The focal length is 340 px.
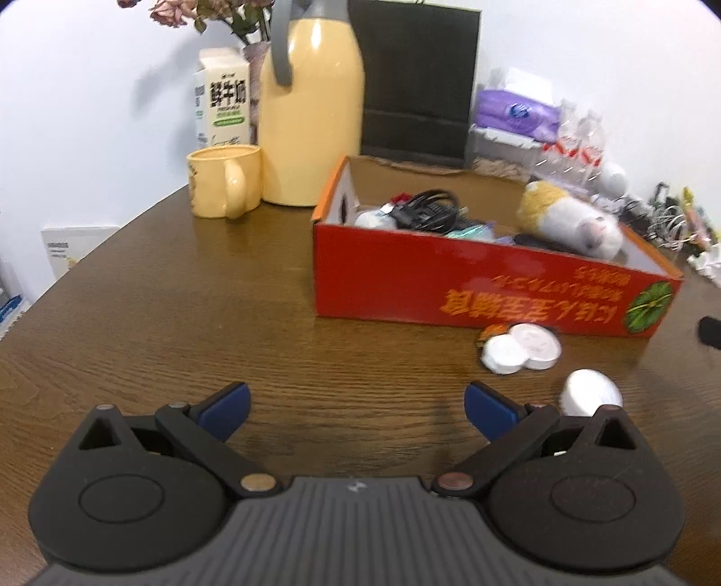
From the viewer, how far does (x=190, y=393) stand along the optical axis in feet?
0.553

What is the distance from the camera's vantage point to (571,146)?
499 mm

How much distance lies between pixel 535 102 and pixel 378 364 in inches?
18.80

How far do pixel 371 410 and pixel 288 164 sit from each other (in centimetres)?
32.1

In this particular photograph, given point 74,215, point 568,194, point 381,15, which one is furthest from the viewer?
point 74,215

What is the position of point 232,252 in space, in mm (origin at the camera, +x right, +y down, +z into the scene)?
(-120, -47, 304)

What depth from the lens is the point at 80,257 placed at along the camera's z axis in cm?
77.0

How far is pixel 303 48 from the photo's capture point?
0.302 meters

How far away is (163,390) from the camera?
0.548 ft

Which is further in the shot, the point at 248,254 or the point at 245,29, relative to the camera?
the point at 245,29

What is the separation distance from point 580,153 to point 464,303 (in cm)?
54.7

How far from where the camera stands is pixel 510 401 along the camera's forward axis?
0.353 ft

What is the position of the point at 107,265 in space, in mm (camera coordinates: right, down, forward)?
(-260, -37, 276)

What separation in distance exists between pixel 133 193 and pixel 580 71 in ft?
3.437

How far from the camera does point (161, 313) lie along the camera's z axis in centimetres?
22.4

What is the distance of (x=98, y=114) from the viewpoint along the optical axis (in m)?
0.547

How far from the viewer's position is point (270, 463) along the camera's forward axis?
14.1 centimetres

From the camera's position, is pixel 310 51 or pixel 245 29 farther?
pixel 245 29

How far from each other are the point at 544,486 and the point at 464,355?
0.161m

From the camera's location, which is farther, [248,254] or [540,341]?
[248,254]

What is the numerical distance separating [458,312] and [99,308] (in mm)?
286

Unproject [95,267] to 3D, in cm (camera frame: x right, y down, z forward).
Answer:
(-27.5, -3.6, 27.2)

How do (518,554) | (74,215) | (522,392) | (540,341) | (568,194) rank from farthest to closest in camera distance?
(74,215) → (568,194) → (540,341) → (522,392) → (518,554)
